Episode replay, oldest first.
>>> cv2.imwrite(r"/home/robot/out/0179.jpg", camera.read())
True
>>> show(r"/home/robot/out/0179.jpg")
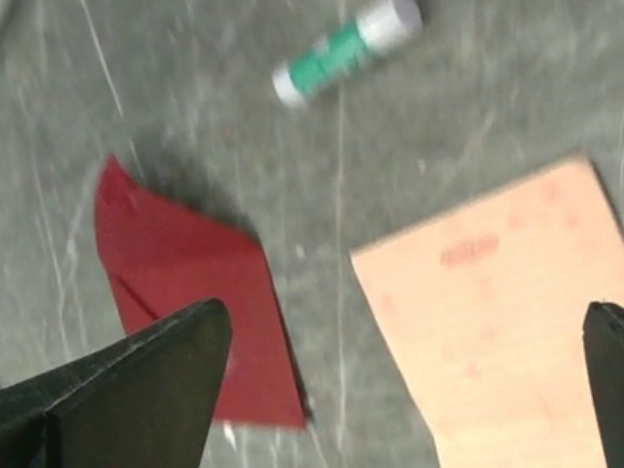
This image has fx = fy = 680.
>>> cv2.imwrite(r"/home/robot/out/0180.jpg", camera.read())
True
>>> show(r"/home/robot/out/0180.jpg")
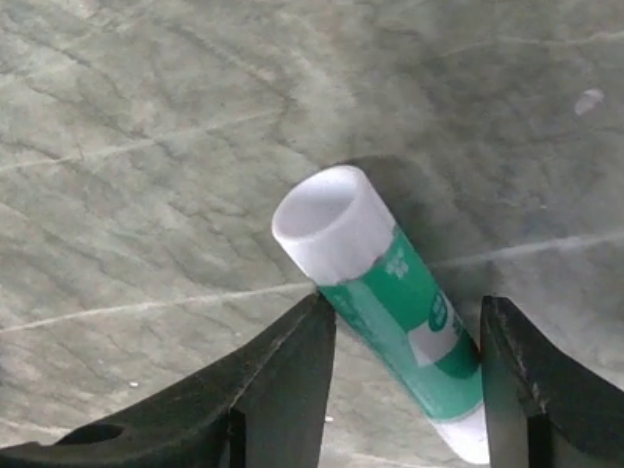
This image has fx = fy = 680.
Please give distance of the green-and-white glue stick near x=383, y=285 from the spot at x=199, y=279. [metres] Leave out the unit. 0.044
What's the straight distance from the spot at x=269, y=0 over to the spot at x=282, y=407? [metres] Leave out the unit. 0.063
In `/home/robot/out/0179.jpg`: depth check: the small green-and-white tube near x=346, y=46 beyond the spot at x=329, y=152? Nope.
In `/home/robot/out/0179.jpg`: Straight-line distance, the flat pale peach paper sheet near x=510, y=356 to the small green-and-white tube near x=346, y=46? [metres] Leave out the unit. 0.161
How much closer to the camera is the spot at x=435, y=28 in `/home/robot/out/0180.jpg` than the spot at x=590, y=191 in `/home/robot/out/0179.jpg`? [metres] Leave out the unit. 0.154
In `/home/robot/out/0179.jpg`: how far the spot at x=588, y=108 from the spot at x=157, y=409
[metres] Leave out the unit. 0.208
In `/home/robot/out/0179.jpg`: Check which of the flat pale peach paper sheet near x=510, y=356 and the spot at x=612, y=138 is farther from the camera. flat pale peach paper sheet near x=510, y=356
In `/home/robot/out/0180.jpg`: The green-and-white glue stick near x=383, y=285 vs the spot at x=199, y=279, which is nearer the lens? green-and-white glue stick near x=383, y=285
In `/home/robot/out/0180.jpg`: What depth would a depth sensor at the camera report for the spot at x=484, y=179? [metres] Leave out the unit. 0.129
